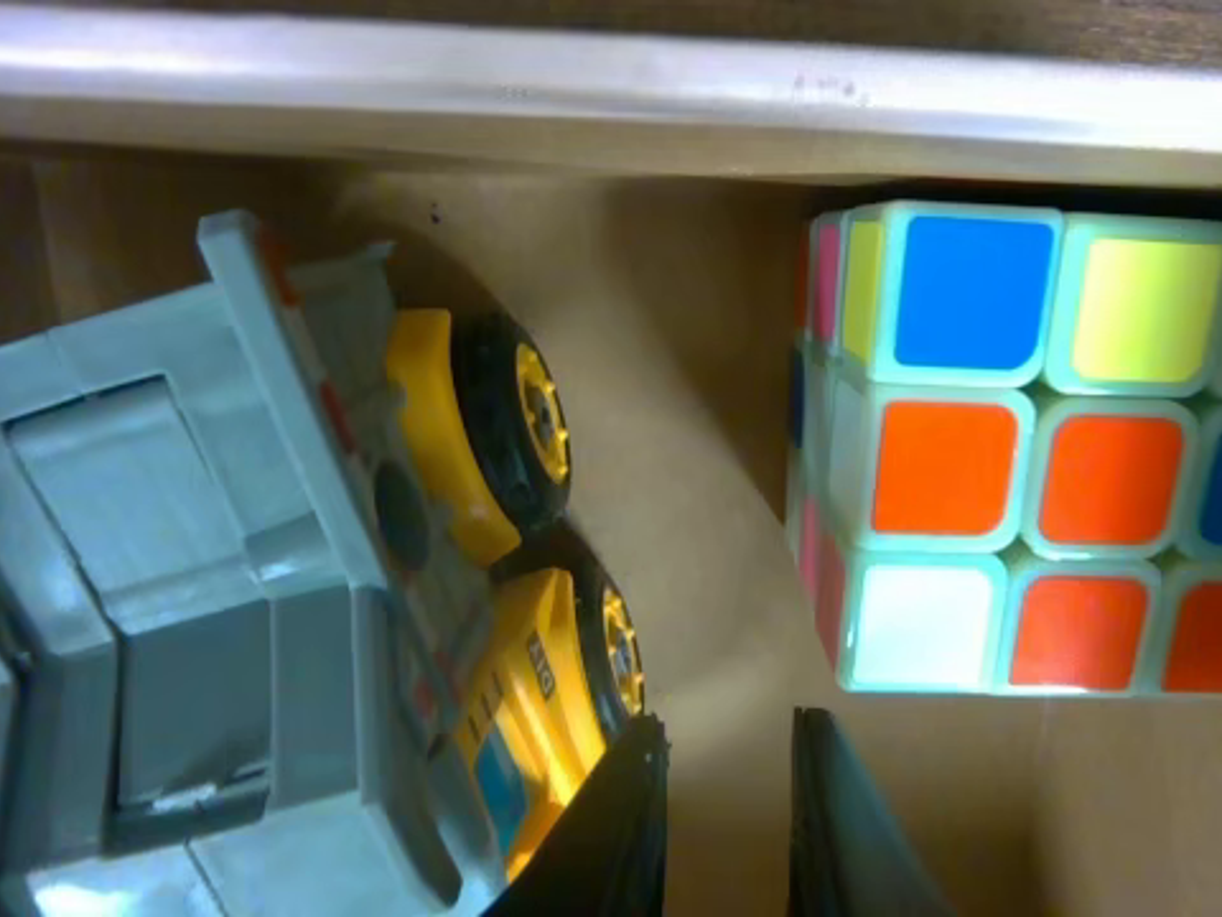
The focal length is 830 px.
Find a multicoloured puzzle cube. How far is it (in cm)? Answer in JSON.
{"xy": [1083, 378], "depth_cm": 8.7}
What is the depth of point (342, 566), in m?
0.08
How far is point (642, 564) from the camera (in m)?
0.15
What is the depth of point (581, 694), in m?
0.12
